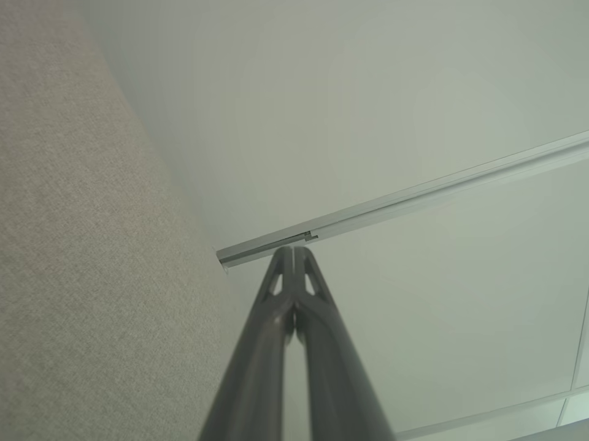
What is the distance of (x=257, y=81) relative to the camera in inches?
23.05

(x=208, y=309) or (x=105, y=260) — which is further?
(x=208, y=309)

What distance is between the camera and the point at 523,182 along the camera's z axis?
66.3 cm

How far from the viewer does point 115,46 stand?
1.860 feet

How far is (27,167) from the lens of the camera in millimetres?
177

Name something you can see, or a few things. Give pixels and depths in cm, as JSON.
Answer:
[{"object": "metal rail", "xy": [458, 180], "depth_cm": 65.9}]

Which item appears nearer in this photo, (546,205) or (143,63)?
(143,63)

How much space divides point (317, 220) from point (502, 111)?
1.462 ft

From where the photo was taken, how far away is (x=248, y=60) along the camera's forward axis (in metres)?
0.572

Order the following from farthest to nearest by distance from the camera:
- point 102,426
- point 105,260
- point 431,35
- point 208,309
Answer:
point 431,35 > point 208,309 > point 105,260 > point 102,426

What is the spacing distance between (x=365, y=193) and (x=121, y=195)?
52.4 centimetres

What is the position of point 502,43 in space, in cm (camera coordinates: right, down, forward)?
(39.2, -33.6, 55.3)

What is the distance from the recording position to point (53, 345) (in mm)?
155

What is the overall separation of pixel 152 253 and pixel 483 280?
2.673ft

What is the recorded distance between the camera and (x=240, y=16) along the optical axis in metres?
0.543

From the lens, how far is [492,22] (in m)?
0.539

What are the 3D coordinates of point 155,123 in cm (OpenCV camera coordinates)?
(-28.9, -20.3, 63.0)

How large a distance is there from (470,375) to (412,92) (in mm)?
894
